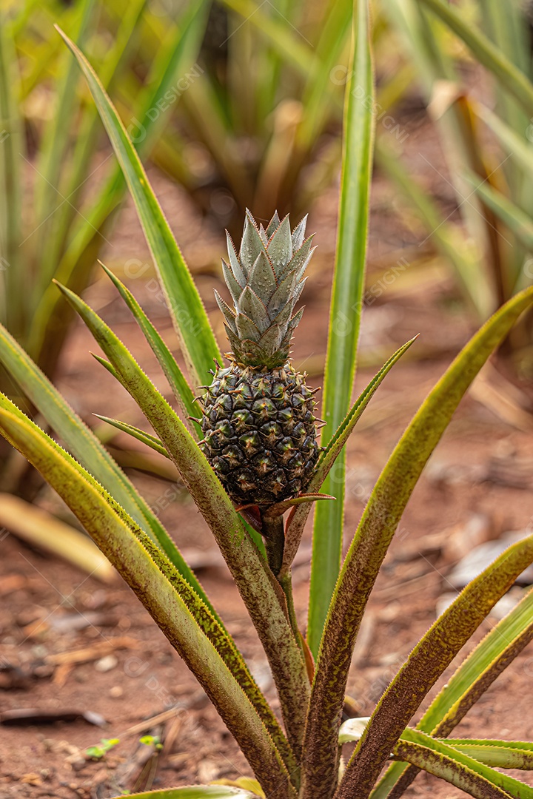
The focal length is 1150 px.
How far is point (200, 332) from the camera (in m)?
1.044
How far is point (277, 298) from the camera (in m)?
0.919
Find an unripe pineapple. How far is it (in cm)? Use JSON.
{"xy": [261, 371], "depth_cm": 93.4}
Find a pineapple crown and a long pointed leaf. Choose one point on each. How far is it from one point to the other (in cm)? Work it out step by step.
Pineapple crown: pixel (264, 289), depth ≈ 91.7 cm
Long pointed leaf: pixel (158, 237), depth ≈ 104.5 cm
Offset across the image ≈ 11.5 cm
Depth offset = 104.5 - 91.7 = 12.8 cm
Total distance = √(offset across the image² + depth offset²) = √(11.5² + 12.8²) = 17.2 cm
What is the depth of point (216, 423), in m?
0.925
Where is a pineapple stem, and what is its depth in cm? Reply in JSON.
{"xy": [275, 565], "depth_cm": 97.1}
